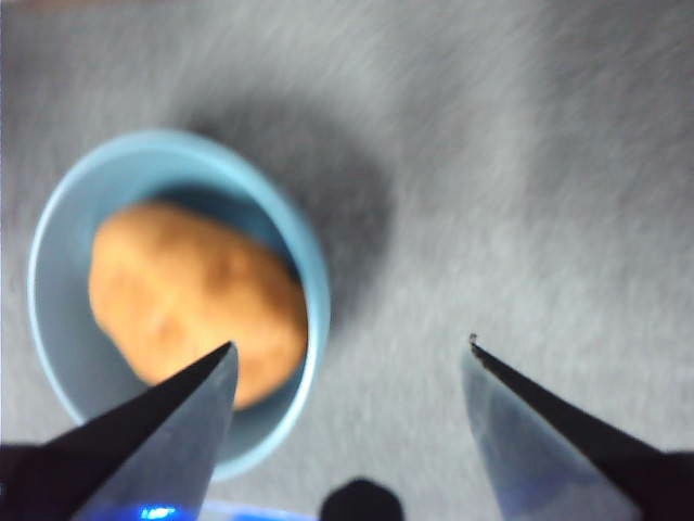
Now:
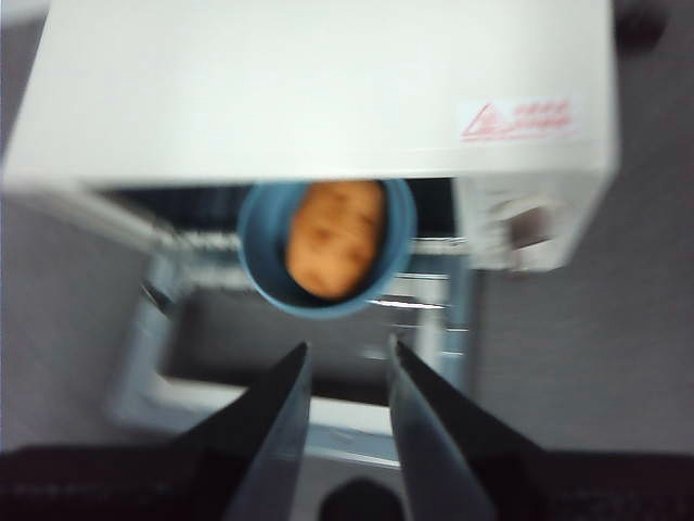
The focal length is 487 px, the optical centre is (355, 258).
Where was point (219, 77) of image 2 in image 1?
out of view
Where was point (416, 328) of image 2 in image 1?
out of view
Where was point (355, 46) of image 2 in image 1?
out of view
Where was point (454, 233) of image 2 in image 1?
out of view
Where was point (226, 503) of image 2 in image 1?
on the gripper
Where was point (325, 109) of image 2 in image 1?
out of view
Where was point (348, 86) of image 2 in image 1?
out of view
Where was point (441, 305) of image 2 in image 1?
out of view
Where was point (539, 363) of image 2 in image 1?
out of view
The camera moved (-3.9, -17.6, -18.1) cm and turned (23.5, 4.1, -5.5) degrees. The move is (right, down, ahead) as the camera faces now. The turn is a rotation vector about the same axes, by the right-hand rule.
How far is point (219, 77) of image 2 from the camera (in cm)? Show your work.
In image 1: out of view, so can't triangulate
Depth by eye ≈ 28.8 cm
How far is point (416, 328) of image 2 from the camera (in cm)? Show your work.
In image 1: out of view, so can't triangulate
Depth by eye ≈ 42.6 cm
